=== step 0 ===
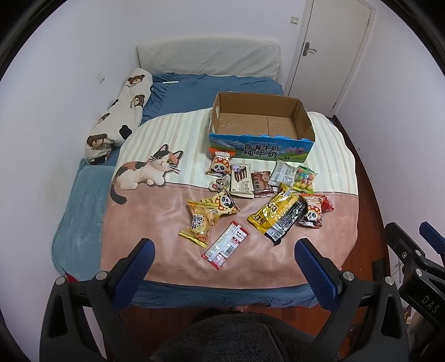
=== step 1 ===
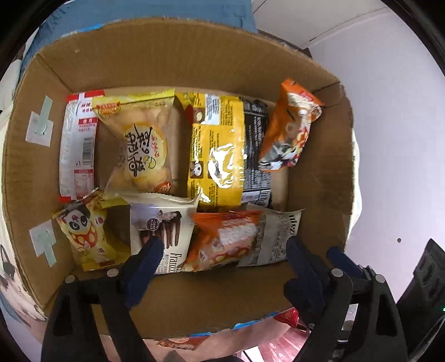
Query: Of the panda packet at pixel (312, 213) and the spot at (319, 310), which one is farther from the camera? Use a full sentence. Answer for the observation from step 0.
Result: Of the spot at (319, 310) and the panda packet at pixel (312, 213), the camera is farther from the spot at (319, 310).
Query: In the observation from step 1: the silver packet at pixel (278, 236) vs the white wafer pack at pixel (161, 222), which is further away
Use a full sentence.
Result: Of the silver packet at pixel (278, 236) and the white wafer pack at pixel (161, 222), the one with the larger depth is the silver packet.
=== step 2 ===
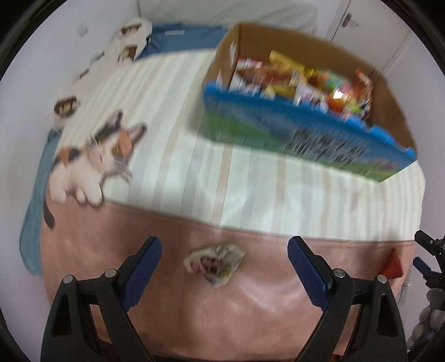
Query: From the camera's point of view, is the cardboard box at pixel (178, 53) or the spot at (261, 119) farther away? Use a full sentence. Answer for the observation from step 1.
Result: In terms of distance to the camera, between the spot at (261, 119) and the cardboard box at pixel (178, 53) the larger belongs to the spot at (261, 119).
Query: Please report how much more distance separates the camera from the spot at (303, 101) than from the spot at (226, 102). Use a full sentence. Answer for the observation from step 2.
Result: The extra depth of the spot at (303, 101) over the spot at (226, 102) is 5.1 centimeters.
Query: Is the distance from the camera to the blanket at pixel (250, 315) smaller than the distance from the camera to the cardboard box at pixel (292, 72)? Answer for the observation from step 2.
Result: Yep
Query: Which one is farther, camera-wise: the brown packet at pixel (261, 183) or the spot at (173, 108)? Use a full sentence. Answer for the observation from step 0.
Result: Comparing the spot at (173, 108) and the brown packet at pixel (261, 183), the more distant object is the spot at (173, 108).
